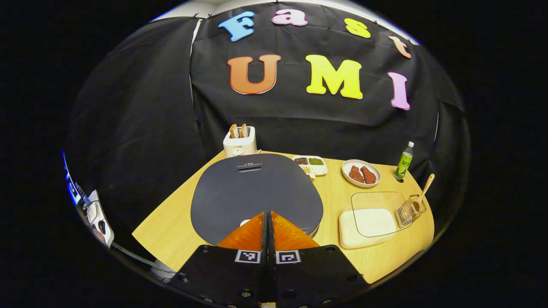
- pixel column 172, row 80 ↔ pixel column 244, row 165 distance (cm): 83
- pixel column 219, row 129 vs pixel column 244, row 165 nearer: pixel column 244, row 165
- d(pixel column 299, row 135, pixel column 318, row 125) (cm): 13
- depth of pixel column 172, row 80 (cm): 52
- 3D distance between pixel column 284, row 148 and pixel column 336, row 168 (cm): 36
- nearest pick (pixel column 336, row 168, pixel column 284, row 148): pixel column 336, row 168
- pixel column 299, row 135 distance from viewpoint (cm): 79
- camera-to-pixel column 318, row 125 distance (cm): 75
